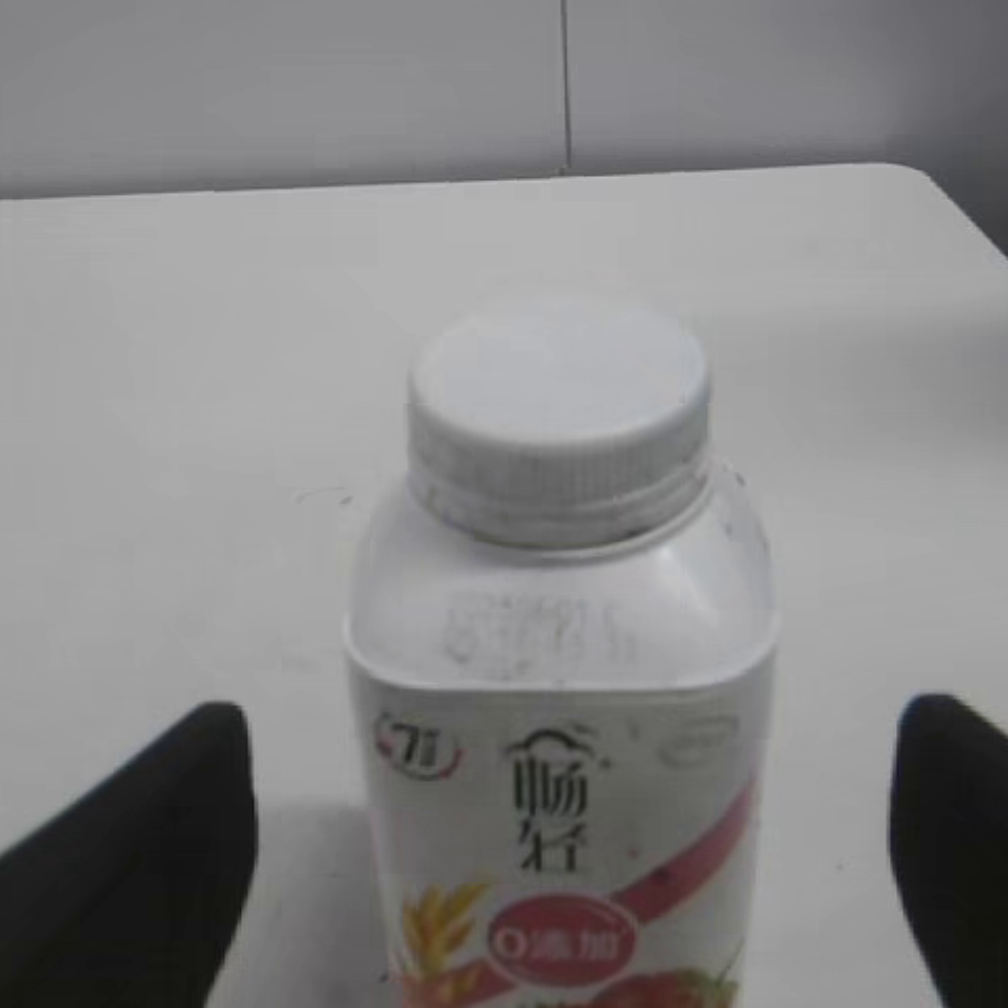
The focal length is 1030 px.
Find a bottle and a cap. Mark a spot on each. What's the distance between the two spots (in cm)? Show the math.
Bottle: at (561, 624), depth ~ 12.5 cm
Cap: at (557, 408), depth ~ 12.3 cm
Gap across the image ~ 2.6 cm
Depth gap = 12.5 - 12.3 = 0.2 cm
Straight-line distance = sqrt(gap across the image**2 + depth gap**2) = sqrt(2.6**2 + 0.2**2) = 2.6 cm
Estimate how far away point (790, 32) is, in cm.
55.0
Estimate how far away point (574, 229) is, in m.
0.524
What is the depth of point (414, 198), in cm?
57.8
